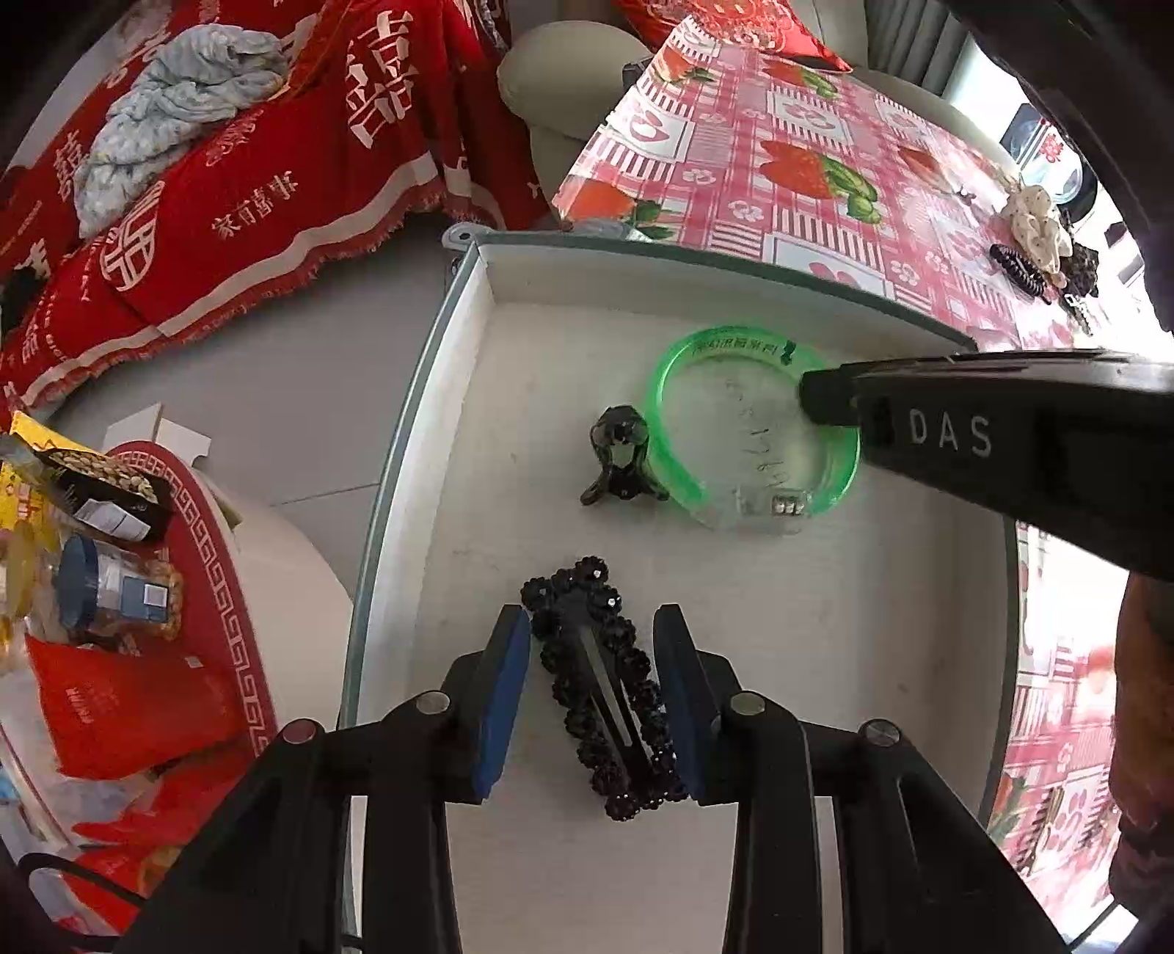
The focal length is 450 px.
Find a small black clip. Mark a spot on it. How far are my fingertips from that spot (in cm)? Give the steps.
Where the fingertips would meet: pixel (590, 619), depth ≈ 13.1 cm
Small black clip: pixel (621, 425), depth ≈ 13.5 cm
Forward = object depth - fingertip depth = 13.5 - 13.1 = 0.4 cm
Right of the fingertips ≈ 0.9 cm
Down from the fingertips ≈ -5.7 cm
Total distance = √(forward² + right² + down²) = √(0.4² + 0.9² + (-5.7)²) = 5.8 cm
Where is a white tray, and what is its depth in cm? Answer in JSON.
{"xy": [882, 610], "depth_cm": 13.3}
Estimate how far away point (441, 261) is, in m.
0.85
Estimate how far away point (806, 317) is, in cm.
15.1
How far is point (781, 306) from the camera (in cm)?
14.9
